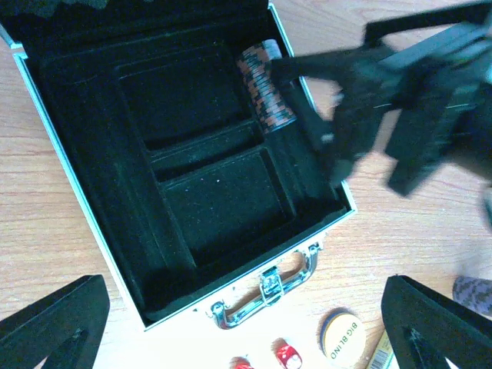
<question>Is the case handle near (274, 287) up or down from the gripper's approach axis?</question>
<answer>down</answer>
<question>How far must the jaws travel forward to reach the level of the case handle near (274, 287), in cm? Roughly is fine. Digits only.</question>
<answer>12</answer>
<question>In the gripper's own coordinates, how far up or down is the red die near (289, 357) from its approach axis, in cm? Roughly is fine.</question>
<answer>down: 17</answer>
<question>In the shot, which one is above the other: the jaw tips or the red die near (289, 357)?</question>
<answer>the jaw tips</answer>
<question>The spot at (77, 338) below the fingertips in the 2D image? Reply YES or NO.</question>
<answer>YES</answer>
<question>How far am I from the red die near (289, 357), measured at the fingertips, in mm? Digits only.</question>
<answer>199</answer>
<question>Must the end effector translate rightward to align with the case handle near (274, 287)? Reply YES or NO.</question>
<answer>YES</answer>
